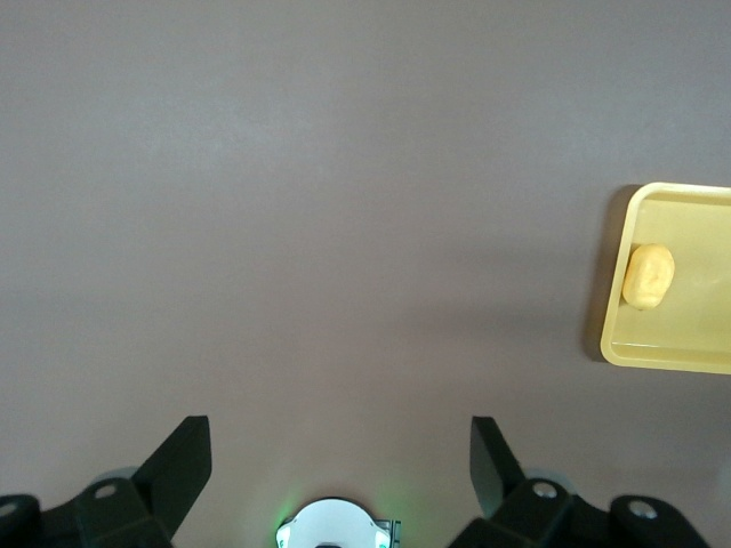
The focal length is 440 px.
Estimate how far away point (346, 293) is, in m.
0.649
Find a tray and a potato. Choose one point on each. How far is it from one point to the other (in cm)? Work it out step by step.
Tray: at (611, 343), depth ≈ 64.1 cm
Potato: at (649, 276), depth ≈ 59.5 cm
Gap across the image ≈ 10.0 cm
Depth gap = 64.1 − 59.5 = 4.6 cm
Distance = √(gap across the image² + depth gap²) = √(10.0² + 4.6²) = 11.0 cm
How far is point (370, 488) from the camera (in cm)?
71.4
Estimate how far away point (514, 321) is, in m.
0.649
